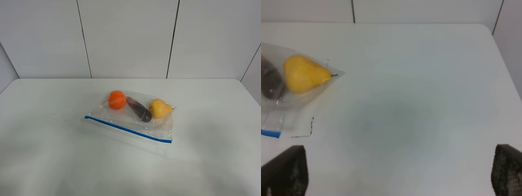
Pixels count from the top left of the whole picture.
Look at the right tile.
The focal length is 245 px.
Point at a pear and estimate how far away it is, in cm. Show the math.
Location: (303, 73)
Edge pixels: (285, 80), (319, 64)
Size in the image = √((319 − 285)² + (80 − 64)²) = 38 px
Physical size ≈ 7.5 cm
Distance from the camera = focal length × physical size / size in the image = 245 × 7.5 / 38 = 48.4 cm
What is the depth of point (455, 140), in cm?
44.4
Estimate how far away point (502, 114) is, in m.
0.48
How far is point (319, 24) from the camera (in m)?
0.72
